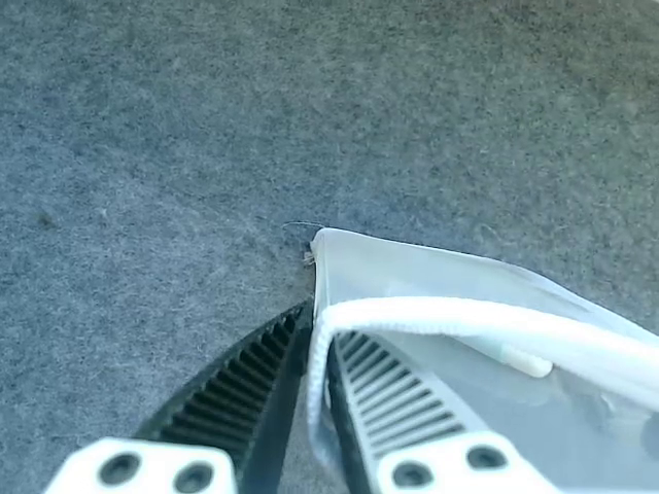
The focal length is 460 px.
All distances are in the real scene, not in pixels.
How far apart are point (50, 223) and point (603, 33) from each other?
425mm

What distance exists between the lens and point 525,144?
0.34 m

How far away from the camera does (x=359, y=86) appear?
33.0 centimetres

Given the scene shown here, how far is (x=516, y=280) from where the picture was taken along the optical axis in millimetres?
308

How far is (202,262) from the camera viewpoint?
28.8cm

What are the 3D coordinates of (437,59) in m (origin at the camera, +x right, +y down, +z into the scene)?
(0.081, -0.134, 0.344)

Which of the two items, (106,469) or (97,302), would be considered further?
(97,302)

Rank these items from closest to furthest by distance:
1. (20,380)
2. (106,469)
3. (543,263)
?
(106,469)
(20,380)
(543,263)

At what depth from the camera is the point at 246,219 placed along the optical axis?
0.30 m

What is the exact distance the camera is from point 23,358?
0.26 metres

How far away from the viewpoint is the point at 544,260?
0.32m

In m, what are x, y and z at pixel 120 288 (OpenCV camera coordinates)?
(-0.122, 0.028, 0.278)

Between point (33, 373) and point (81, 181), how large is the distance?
0.12 m

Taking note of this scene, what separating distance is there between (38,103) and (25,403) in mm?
182

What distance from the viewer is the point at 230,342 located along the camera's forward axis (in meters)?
0.28

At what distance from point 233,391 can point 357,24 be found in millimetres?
312

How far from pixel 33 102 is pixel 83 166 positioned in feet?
0.18

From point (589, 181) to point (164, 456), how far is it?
1.141 feet

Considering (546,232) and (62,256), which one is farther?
(546,232)

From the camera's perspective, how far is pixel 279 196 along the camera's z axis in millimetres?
304

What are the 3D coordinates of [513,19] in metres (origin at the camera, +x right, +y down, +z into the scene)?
(0.144, -0.172, 0.361)

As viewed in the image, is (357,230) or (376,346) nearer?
(376,346)

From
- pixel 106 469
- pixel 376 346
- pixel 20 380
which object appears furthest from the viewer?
pixel 20 380
